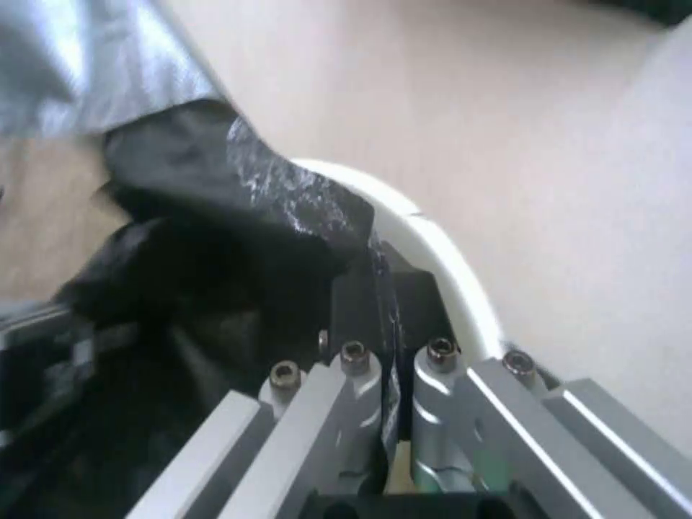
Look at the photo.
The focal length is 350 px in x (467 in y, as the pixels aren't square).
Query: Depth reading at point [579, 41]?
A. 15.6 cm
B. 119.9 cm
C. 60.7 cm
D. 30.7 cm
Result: D
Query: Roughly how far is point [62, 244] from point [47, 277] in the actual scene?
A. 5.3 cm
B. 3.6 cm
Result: A
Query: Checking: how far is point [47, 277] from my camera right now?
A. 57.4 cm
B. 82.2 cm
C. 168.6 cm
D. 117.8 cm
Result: A
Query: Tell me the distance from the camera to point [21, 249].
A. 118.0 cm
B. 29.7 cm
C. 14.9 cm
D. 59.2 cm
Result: D
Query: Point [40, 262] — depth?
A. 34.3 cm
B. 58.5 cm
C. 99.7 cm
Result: B
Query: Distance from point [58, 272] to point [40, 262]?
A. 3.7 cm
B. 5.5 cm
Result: A
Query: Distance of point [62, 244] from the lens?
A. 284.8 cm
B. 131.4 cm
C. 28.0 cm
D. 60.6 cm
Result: D
